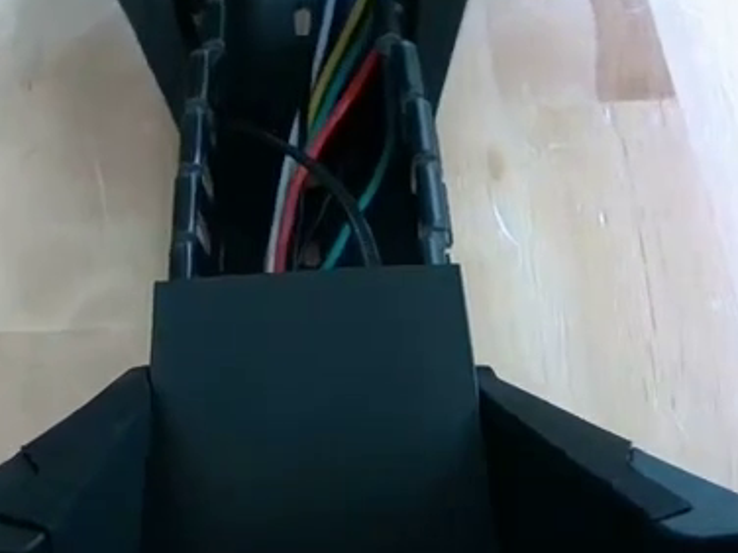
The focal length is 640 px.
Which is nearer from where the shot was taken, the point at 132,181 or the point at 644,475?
the point at 644,475

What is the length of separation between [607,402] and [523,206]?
5.1cm

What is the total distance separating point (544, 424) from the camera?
0.283 ft

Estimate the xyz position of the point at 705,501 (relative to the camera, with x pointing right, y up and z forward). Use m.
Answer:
(0.033, -0.023, 0.069)

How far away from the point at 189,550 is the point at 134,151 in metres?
0.117

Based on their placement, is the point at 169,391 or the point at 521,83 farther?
the point at 521,83

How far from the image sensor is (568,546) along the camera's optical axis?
0.076 m

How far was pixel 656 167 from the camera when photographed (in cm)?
17.3

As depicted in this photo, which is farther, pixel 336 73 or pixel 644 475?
pixel 336 73

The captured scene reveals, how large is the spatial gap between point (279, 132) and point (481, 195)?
0.193 feet

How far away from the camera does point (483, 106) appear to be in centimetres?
17.9

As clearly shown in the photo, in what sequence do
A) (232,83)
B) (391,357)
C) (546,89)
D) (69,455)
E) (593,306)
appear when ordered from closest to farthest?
(69,455) → (391,357) → (232,83) → (593,306) → (546,89)

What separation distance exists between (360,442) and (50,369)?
0.297ft

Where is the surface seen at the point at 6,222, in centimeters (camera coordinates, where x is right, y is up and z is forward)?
(-9.4, 1.4, 15.5)

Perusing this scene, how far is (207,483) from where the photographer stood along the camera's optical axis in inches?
3.27

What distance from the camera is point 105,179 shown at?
0.531ft

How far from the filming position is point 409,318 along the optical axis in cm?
9.3

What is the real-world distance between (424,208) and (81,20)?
137 millimetres

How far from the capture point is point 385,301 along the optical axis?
0.094m

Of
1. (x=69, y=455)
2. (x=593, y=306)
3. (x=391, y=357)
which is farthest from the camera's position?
(x=593, y=306)

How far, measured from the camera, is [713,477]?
0.141m

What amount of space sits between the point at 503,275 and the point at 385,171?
0.047m

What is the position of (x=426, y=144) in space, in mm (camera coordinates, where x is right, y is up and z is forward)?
(10, 24, 118)
